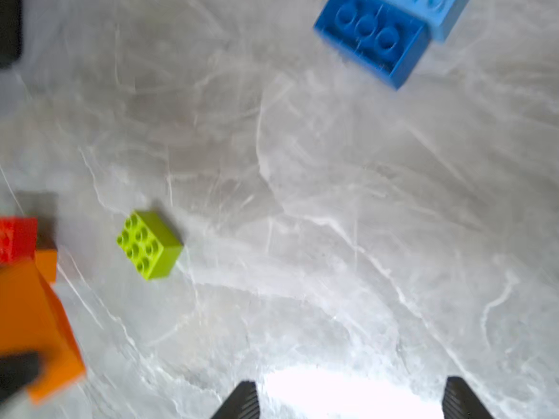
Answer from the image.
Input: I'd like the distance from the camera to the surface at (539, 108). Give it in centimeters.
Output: Approximately 15.0 centimeters
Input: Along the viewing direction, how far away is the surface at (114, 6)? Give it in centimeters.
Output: Approximately 36.2 centimeters
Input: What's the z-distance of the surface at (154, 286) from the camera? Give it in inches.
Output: Approximately 12.1 inches
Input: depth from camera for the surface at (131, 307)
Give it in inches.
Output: Approximately 12.7 inches
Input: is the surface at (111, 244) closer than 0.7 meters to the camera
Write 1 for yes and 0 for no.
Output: 1
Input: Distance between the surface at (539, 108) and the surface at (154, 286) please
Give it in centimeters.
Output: Approximately 31.1 centimeters
